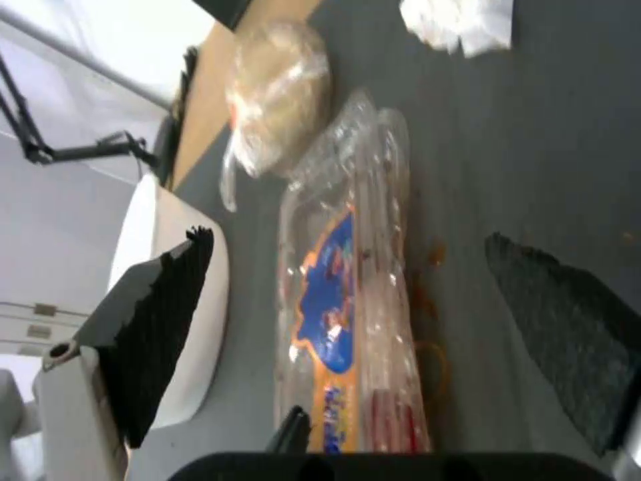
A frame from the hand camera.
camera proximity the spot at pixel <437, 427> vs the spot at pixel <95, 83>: The spot at pixel <437, 427>
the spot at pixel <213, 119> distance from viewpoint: 554 mm
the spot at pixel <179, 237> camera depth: 328 mm
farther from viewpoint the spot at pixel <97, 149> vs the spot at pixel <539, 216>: The spot at pixel <97, 149>
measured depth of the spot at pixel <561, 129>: 136 mm
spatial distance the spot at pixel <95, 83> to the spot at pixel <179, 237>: 726 mm
